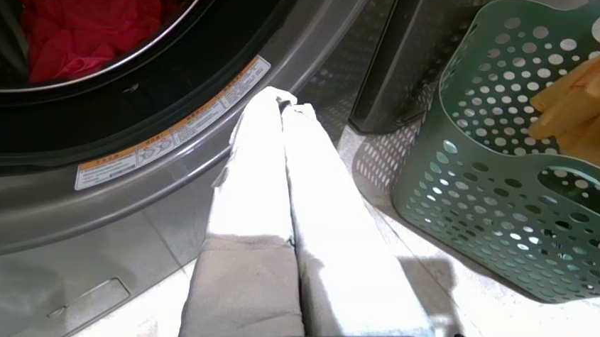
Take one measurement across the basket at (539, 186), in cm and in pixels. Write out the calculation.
Real span ≈ 44.8 cm
Edge pixels: (532, 1), (544, 301)
Apparent span = √((544 - 532)² + (301 - 1)²) = 300 px
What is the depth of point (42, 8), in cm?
63.1
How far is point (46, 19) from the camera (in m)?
0.623
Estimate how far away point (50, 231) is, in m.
0.446
